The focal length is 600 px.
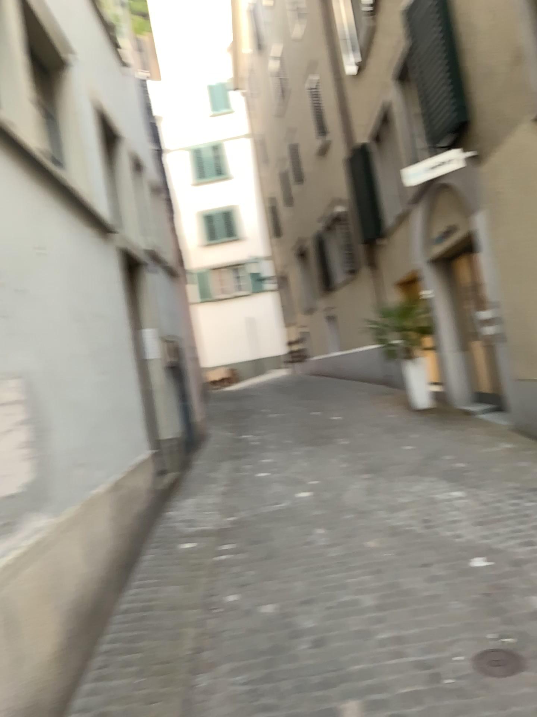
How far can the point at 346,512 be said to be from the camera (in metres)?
4.33

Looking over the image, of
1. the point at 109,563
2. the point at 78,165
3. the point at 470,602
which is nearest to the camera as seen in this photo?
the point at 470,602

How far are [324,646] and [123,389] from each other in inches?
103

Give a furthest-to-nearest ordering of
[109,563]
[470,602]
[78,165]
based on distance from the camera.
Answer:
1. [78,165]
2. [109,563]
3. [470,602]

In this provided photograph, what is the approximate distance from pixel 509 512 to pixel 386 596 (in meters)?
1.29

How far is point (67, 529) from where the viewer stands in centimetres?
276

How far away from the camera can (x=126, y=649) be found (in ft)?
9.34

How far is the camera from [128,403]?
4770 millimetres

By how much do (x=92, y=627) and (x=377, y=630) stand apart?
136 centimetres

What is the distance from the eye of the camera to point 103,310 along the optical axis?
4.38 meters

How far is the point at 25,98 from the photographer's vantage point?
12.1 ft

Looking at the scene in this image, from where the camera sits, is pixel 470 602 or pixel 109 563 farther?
pixel 109 563

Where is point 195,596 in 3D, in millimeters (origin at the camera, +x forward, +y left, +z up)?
(3350, 411, -1335)

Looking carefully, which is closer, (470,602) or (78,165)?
(470,602)

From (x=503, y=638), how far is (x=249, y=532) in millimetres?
2095

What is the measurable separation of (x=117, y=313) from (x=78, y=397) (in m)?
1.67

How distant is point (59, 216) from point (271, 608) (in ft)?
8.16

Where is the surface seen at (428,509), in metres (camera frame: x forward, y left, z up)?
(4.11, -1.08, -1.05)

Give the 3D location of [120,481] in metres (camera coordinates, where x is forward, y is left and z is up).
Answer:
(4.05, 1.00, -0.84)

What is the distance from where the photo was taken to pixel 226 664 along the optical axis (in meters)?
2.65

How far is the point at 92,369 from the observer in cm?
377

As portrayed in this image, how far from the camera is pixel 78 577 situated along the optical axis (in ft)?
9.25
